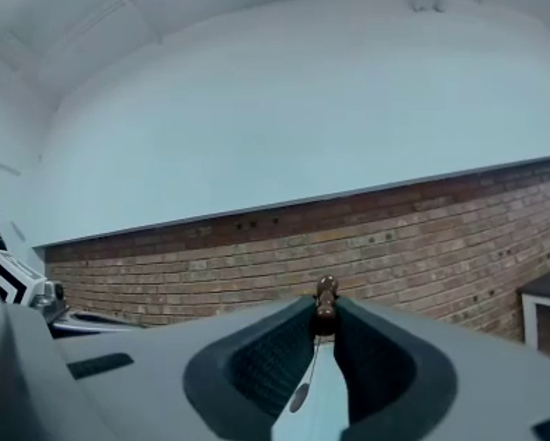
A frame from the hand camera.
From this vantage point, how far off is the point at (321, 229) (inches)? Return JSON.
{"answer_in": 38.8}
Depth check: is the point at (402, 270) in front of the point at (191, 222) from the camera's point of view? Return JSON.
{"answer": true}
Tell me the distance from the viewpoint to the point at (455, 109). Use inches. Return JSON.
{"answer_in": 28.8}
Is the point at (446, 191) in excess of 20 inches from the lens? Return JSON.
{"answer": true}
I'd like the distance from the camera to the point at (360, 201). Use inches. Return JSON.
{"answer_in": 37.4}
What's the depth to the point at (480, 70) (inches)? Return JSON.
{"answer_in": 27.3}
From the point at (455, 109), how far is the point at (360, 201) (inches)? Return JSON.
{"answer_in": 28.5}
